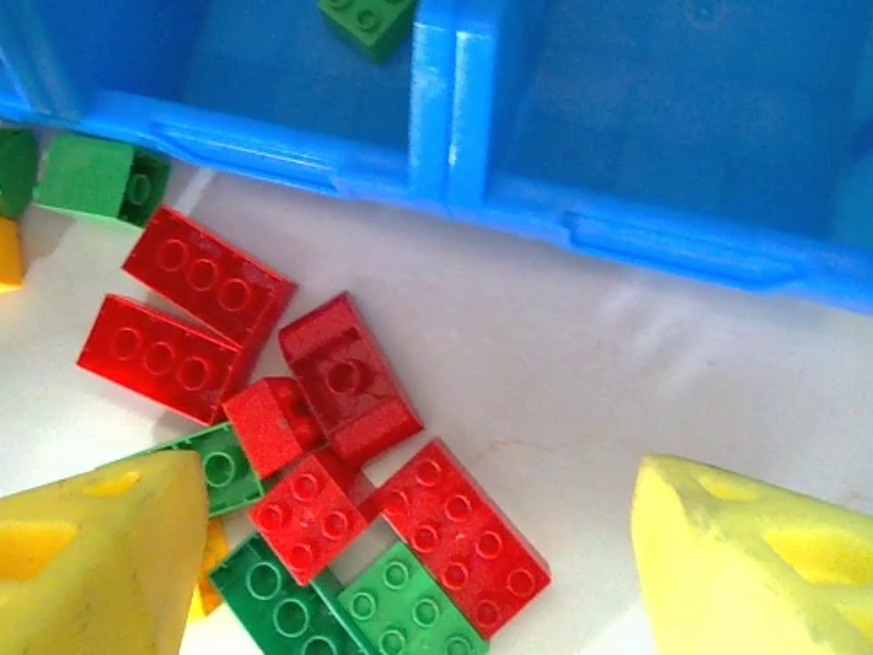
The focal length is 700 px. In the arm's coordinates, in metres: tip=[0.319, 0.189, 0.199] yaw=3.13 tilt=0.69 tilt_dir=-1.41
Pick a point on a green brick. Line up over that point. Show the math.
Green brick: at (371, 2)
Spot straight below the gripper: (482, 421)
Error right in the image ~ -0.042 m
Error up in the image ~ 0.169 m
Image right, in the arm's axes = (cos(yaw), sin(yaw)) = (cos(3.13), sin(3.13)) = (-1.000, 0.012)
Image up, in the arm's axes = (-sin(yaw), cos(yaw)) = (-0.012, -1.000)
Move = error right * image right + error up * image up = -0.042 * (-1.000, 0.012) + 0.169 * (-0.012, -1.000) = (0.040, -0.170) m
Target = tip + move = (0.319, 0.189) + (0.040, -0.170) = (0.359, 0.019) m
Length of the move = sqrt(0.040**2 + (-0.170)**2) = 0.175 m
Lined up to begin with (within 0.02 m)? 0.175 >= 0.02, so no
